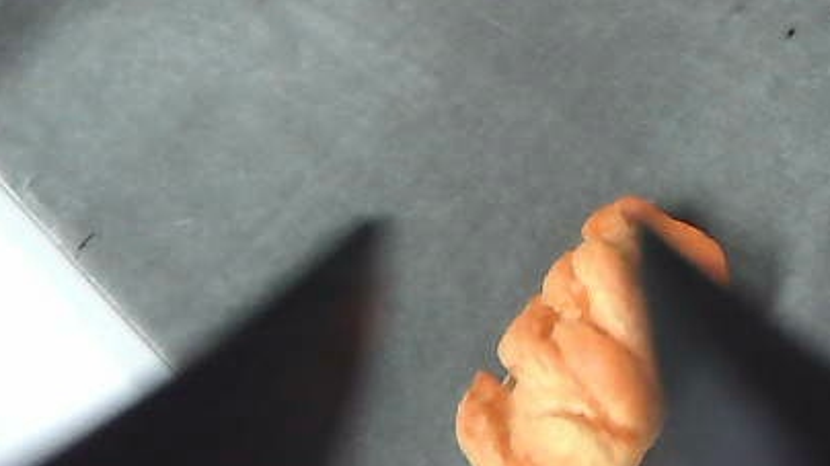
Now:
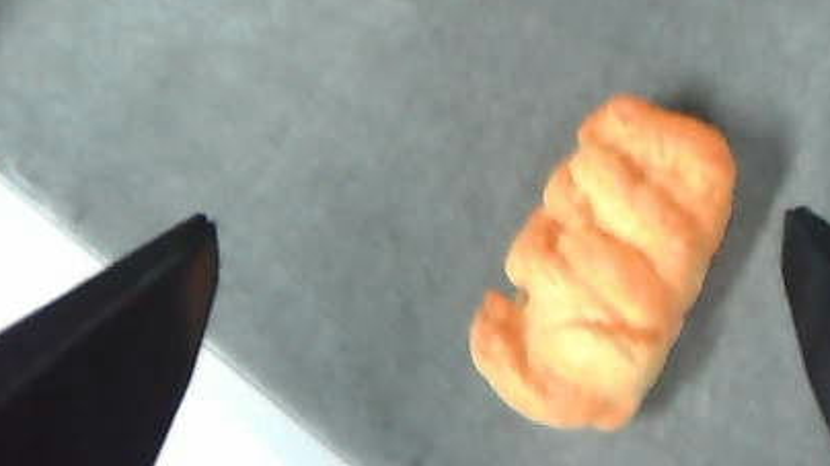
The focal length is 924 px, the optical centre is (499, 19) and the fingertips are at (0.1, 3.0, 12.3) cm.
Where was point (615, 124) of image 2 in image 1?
[619, 223]
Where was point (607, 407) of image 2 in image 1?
out of view
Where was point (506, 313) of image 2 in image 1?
[493, 394]
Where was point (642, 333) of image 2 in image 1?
[622, 432]
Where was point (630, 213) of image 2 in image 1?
[625, 312]
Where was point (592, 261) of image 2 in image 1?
[583, 354]
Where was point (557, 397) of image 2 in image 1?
out of view
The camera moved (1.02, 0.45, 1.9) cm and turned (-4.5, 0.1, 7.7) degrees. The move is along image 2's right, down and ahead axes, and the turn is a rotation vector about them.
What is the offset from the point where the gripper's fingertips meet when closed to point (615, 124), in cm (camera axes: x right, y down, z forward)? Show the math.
In image 1: (619, 223)
Lens distortion: small
Corrected for the turn = (619, 223) rotated by (4.5, -0.1, -7.7) degrees = (637, 131)
Parallax in x = 637 - 615 = 22 px
Pixels from centre = 637 - 499 = 138 px
Depth = (focal length × move right - pixels from centre × move ahead) / parallax = (924 × 1.02 - 138 × 1.9) / 22 = (942.48 - 262.2) / 22 = 680.28 / 22 = 30.9 cm
Right of the camera = (x - centre x) × depth / focal length = (615 - 499) × 30.9 / 924 = 3.9 cm
Down from the camera = (y - centre y) × depth / focal length = (124 - 19) × 30.9 / 924 = 3.5 cm
From the fingertips = (right, down, depth) - fingertips = (3.9, 3.5, 30.9) - (0.1, 3.0, 12.3) = (3.8, 0.5, 18.6) cm
Between the fingers? no
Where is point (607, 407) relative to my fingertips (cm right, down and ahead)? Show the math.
In image 1: out of view, so can't triangulate
Depth by eye ≈ 27.8 cm
Right of the camera = (x - centre x) × depth / focal length = (607 - 499) × 27.8 / 924 = 3.2 cm
Down from the camera = (y - centre y) × depth / focal length = (407 - 19) × 27.8 / 924 = 11.7 cm
From the fingertips = (right, down, depth) - fingertips = (3.2, 11.7, 27.8) - (0.1, 3.0, 12.3) = (3.1, 8.7, 15.5) cm
Between the fingers? no
